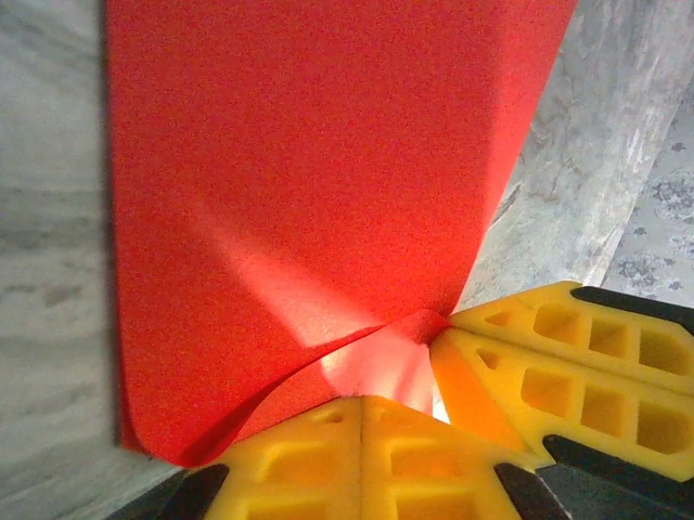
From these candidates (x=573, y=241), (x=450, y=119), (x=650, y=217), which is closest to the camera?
(x=450, y=119)

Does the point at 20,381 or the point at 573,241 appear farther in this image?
the point at 573,241

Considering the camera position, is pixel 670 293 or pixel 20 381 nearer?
pixel 20 381

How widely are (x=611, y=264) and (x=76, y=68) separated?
2.349 feet

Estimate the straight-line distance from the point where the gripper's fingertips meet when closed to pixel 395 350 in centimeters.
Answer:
1.8

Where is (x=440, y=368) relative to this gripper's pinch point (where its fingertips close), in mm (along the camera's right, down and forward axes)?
(23, -5, 23)

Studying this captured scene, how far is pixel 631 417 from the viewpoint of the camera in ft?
0.295

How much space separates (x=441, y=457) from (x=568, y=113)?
0.421 feet

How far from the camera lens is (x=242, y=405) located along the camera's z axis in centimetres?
6.6

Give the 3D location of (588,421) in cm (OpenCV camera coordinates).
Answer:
(5.5, 3.7, 9.8)

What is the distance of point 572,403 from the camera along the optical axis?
0.093 meters

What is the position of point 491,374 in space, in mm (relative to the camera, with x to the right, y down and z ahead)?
(33, 27, 99)

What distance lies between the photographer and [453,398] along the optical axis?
4.42 inches

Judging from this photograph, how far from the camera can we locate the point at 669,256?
57.5cm

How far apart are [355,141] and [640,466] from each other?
0.273 ft

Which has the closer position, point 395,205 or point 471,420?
point 395,205

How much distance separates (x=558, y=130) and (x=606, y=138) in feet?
0.313

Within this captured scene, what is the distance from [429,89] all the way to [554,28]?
0.055 meters

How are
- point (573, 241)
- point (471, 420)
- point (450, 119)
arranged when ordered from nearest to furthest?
point (450, 119), point (471, 420), point (573, 241)

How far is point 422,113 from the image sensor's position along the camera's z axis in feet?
0.246

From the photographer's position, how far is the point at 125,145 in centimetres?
3.9

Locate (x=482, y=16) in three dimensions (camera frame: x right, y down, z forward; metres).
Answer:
(0.024, -0.045, 0.078)

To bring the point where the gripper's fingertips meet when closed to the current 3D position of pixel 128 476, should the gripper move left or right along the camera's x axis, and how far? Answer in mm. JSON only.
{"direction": "left", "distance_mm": 30}

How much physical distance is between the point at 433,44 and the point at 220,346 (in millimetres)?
58

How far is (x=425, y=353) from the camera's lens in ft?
0.385

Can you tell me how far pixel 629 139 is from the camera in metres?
0.277

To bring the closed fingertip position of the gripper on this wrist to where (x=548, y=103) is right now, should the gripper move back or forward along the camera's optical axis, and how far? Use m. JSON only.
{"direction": "forward", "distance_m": 0.033}
